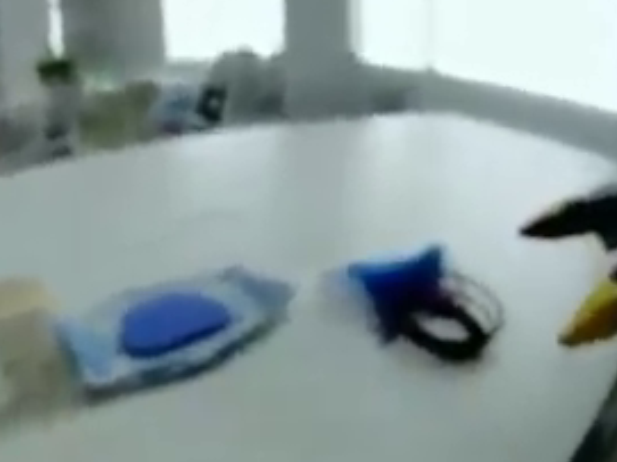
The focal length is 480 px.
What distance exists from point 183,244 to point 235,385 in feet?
0.973

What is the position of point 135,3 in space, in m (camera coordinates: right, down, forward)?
(-1.770, -2.595, 4.726)

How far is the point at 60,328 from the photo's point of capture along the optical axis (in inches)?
14.51

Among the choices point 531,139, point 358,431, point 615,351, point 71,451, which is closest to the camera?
point 71,451

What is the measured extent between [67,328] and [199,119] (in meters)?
2.736

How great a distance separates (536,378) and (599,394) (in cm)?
6.9

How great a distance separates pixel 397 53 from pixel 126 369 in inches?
113.18

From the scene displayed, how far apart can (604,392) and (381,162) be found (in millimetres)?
802

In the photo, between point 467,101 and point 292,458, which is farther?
point 467,101

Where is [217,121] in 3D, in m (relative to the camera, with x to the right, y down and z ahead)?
(-0.515, -0.650, 2.774)

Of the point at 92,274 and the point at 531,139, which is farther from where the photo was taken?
the point at 531,139

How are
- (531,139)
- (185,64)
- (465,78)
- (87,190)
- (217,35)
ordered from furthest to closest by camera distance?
(185,64) > (217,35) > (465,78) > (531,139) > (87,190)

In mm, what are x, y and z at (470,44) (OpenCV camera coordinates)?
(942, -1062, 2504)

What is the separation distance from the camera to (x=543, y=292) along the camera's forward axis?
0.554 meters

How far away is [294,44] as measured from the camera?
10.896 ft

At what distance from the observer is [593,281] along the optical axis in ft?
1.967

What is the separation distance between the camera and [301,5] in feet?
10.459

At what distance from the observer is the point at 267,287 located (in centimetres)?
47.6

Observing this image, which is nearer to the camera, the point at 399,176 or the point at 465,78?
the point at 399,176

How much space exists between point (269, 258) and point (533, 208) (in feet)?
1.907

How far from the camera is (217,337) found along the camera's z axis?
414 mm

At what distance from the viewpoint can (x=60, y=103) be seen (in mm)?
2604

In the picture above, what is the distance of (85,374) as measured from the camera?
330 millimetres
